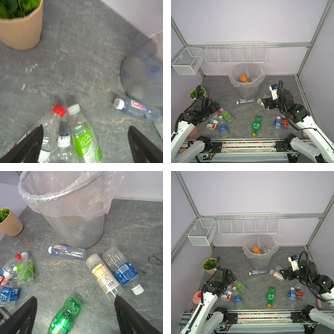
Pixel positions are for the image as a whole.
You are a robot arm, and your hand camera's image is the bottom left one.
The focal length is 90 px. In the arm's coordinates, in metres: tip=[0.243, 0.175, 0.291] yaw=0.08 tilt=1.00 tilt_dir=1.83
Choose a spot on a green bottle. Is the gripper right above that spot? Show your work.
Green bottle: pixel (65, 316)
Going straight down, the gripper lands at: (95, 303)
Error right in the picture ≈ -0.094 m
Error up in the picture ≈ -0.035 m
Picture right, in the arm's axes = (cos(yaw), sin(yaw)) = (cos(0.08), sin(0.08)) = (0.997, 0.080)
Picture up, in the arm's axes = (-sin(yaw), cos(yaw)) = (-0.080, 0.997)
Move = error right * picture right + error up * picture up = -0.094 * (0.997, 0.080) + (-0.035) * (-0.080, 0.997) = (-0.091, -0.042) m
Goal = tip + move = (0.243, 0.175) + (-0.091, -0.042) = (0.152, 0.133) m
Length of the move = sqrt((-0.091)^2 + (-0.042)^2) = 0.100 m
Lined up (within 0.02 m)? 0.100 >= 0.02, so no
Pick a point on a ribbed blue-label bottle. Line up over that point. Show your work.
Ribbed blue-label bottle: pixel (123, 272)
Going straight down, the gripper lands at: (95, 303)
Error right in the picture ≈ 0.104 m
Error up in the picture ≈ 0.079 m
Picture right, in the arm's axes = (cos(yaw), sin(yaw)) = (cos(0.08), sin(0.08)) = (0.997, 0.080)
Picture up, in the arm's axes = (-sin(yaw), cos(yaw)) = (-0.080, 0.997)
Move = error right * picture right + error up * picture up = 0.104 * (0.997, 0.080) + 0.079 * (-0.080, 0.997) = (0.097, 0.087) m
Goal = tip + move = (0.243, 0.175) + (0.097, 0.087) = (0.340, 0.262) m
Length of the move = sqrt(0.097^2 + 0.087^2) = 0.130 m
Lined up before the move (within 0.02 m)? 0.130 >= 0.02, so no
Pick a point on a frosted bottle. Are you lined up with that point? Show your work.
Frosted bottle: pixel (103, 275)
Going straight down, the gripper lands at: (95, 303)
Error right in the picture ≈ 0.040 m
Error up in the picture ≈ 0.076 m
Picture right, in the arm's axes = (cos(yaw), sin(yaw)) = (cos(0.08), sin(0.08)) = (0.997, 0.080)
Picture up, in the arm's axes = (-sin(yaw), cos(yaw)) = (-0.080, 0.997)
Move = error right * picture right + error up * picture up = 0.040 * (0.997, 0.080) + 0.076 * (-0.080, 0.997) = (0.034, 0.079) m
Goal = tip + move = (0.243, 0.175) + (0.034, 0.079) = (0.277, 0.254) m
Length of the move = sqrt(0.034^2 + 0.079^2) = 0.086 m
Lined up (within 0.02 m)? 0.086 >= 0.02, so no
